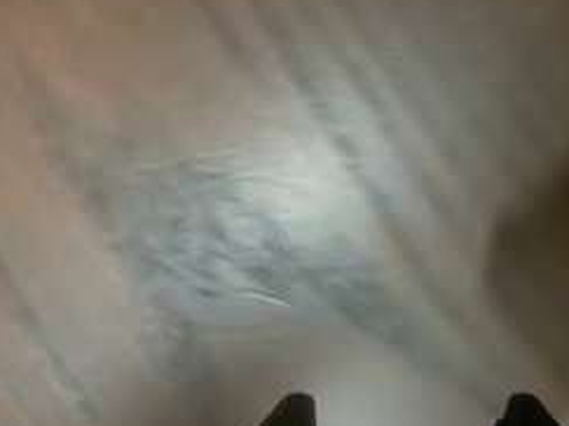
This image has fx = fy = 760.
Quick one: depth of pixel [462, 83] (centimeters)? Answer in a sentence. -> In this image, the depth of pixel [462, 83] is roughly 12.6cm.
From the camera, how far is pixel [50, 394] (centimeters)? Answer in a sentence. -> From where the picture was taken, pixel [50, 394] is about 17.4cm away.
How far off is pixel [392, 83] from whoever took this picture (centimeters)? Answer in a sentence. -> From the lens, pixel [392, 83] is about 13.0cm away.
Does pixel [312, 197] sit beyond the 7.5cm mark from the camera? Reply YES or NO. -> YES
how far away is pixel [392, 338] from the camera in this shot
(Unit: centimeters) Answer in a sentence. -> The distance from the camera to pixel [392, 338] is 14.2cm.
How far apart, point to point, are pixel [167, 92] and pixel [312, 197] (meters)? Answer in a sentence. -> The straight-line distance between pixel [167, 92] and pixel [312, 197] is 0.034m.
